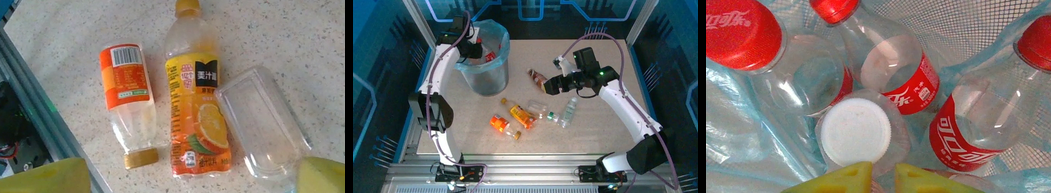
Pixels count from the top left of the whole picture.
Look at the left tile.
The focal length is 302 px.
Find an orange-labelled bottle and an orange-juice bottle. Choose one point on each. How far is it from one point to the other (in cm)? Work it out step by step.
Orange-labelled bottle: at (127, 96), depth ≈ 35.3 cm
Orange-juice bottle: at (195, 104), depth ≈ 30.4 cm
Gap across the image ≈ 7.9 cm
Depth gap = 35.3 - 30.4 = 4.9 cm
Total distance = sqrt(gap across the image^2 + depth gap^2) = sqrt(7.9^2 + 4.9^2) = 9.3 cm
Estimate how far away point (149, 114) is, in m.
0.363
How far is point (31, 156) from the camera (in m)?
0.473
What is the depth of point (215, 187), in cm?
33.1
